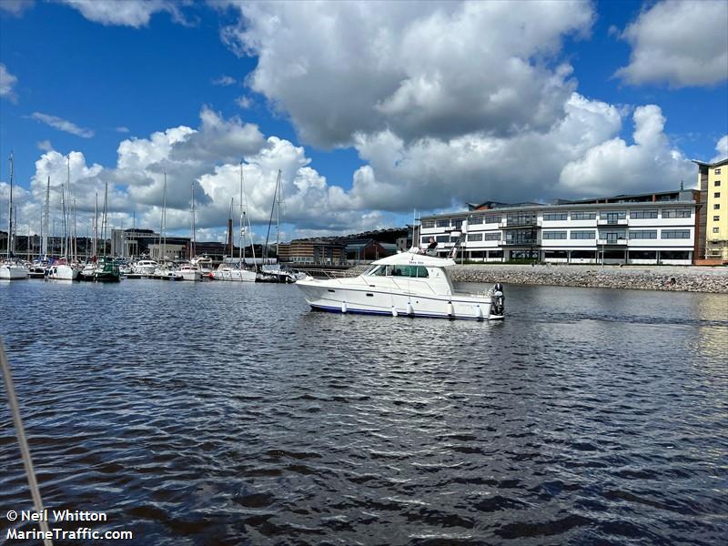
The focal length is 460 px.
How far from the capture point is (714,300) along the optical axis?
2206 inches

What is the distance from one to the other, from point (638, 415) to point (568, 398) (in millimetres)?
1920

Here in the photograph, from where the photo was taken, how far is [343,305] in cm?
3372

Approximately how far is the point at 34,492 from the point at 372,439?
7.70m

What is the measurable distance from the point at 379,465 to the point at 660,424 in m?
7.45

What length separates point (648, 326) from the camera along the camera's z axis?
1222 inches

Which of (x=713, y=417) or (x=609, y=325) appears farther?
(x=609, y=325)

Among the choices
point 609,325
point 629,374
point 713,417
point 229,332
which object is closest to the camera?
point 713,417

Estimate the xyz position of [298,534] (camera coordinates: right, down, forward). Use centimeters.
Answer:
(-91, 362, 640)

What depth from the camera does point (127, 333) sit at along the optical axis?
77.4 ft

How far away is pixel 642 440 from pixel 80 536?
422 inches

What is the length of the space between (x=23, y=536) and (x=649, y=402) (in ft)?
47.5

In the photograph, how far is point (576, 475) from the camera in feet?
27.7

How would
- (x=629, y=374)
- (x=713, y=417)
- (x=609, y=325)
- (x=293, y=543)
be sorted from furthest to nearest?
(x=609, y=325) > (x=629, y=374) > (x=713, y=417) > (x=293, y=543)

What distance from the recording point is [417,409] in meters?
12.1

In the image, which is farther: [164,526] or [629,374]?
[629,374]

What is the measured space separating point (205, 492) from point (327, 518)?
83.7 inches

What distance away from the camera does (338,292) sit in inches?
1326

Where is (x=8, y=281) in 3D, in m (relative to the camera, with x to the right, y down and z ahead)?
(-57.49, 1.40, 74.81)

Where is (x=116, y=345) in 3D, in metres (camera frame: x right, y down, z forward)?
(-10.78, 3.16, 20.17)

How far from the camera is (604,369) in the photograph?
17.4 meters

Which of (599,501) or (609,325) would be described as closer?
(599,501)

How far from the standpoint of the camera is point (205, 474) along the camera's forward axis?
8.08m
